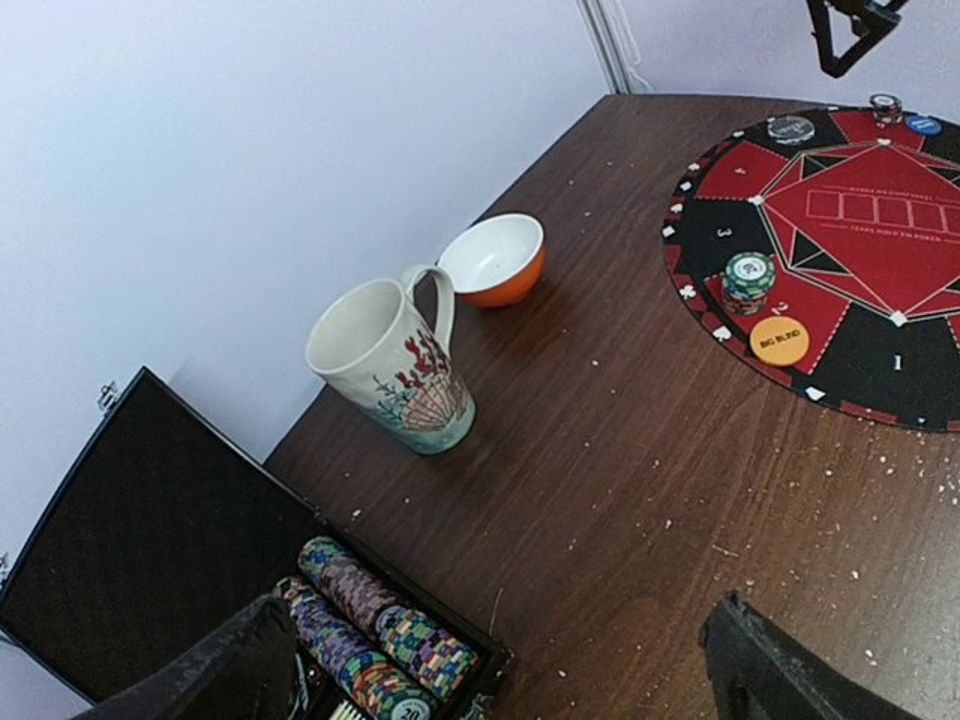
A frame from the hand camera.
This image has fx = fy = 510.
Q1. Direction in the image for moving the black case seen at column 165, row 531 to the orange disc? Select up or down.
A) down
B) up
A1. B) up

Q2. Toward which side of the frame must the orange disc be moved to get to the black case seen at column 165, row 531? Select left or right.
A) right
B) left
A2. B) left

